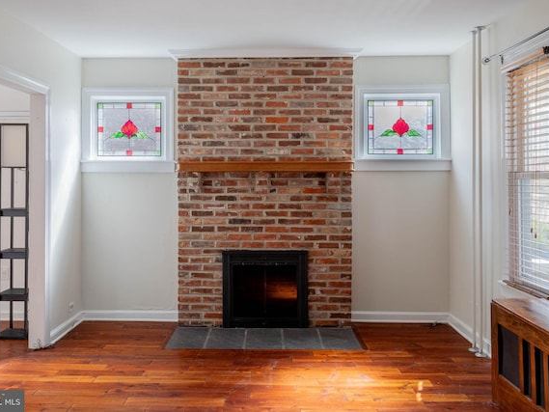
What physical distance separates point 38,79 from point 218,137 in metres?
1.55

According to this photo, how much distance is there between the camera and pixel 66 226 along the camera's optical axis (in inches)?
167

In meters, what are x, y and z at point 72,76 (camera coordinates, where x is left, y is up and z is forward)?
(1.90, 1.22, 4.37)

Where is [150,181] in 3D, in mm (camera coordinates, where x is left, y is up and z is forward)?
(1216, 237, 4589)

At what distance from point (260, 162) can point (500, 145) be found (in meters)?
1.92

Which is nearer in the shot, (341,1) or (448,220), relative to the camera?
(341,1)

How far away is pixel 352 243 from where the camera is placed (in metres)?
4.57

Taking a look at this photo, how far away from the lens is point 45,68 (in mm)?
3838

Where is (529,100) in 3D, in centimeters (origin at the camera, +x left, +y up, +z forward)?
(-172, 71, 319)

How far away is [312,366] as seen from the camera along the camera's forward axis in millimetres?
3464

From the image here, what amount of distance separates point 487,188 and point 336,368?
5.99ft

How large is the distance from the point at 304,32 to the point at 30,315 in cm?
321

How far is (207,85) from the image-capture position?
4.31 meters

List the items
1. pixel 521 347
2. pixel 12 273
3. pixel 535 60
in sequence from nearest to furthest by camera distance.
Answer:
pixel 521 347
pixel 535 60
pixel 12 273

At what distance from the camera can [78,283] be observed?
4561 millimetres

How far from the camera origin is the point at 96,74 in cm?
459

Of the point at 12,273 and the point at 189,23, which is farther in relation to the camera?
the point at 12,273

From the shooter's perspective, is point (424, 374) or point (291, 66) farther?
point (291, 66)

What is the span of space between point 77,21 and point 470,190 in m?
3.46

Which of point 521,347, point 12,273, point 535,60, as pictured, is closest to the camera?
point 521,347

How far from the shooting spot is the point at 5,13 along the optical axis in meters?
3.27

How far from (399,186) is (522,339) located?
223cm

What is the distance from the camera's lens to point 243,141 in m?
4.32
